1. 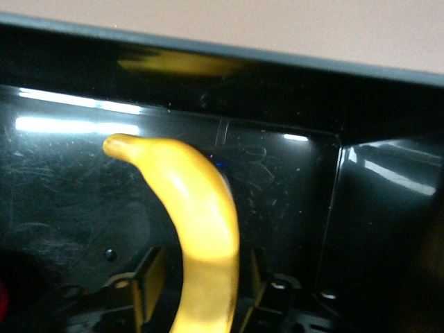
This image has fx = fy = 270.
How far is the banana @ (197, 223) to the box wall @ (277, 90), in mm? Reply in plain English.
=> Roughly 77 mm in a straight line.
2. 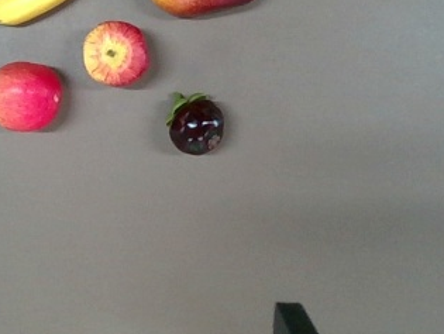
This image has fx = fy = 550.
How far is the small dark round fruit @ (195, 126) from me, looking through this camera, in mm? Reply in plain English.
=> Roughly 567 mm from the viewpoint.
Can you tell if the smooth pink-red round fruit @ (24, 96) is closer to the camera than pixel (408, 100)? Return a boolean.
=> True
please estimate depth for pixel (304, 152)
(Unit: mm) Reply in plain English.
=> Depth: 631 mm.
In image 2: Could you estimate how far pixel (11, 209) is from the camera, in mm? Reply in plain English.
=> It's about 621 mm away.
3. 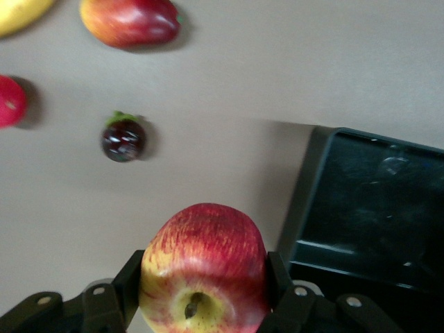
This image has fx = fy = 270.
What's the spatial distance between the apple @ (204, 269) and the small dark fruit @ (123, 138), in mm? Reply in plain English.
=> That's roughly 272 mm.
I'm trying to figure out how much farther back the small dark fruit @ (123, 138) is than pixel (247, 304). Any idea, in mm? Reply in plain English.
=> That's about 228 mm.
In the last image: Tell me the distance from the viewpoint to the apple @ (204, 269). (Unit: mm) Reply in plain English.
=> Its depth is about 121 mm.
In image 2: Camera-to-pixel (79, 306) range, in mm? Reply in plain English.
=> Roughly 645 mm.
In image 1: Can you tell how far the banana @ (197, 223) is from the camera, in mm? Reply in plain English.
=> Roughly 142 mm from the viewpoint.
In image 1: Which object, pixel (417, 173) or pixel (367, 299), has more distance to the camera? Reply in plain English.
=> My answer is pixel (367, 299).
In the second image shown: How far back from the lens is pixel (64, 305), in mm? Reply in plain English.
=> 644 mm.
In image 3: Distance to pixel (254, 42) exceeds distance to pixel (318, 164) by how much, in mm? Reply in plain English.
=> That's about 51 mm.
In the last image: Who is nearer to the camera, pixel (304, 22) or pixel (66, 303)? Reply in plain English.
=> Pixel (66, 303) is nearer the lens.
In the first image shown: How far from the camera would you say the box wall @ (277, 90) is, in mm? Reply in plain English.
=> The box wall @ (277, 90) sits about 113 mm away.
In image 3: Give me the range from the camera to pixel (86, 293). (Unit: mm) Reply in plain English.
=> 110 mm or so.
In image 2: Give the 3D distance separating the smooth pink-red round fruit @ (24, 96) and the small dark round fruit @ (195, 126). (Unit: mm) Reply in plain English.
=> Roughly 179 mm.
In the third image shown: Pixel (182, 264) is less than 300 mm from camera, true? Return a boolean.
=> True
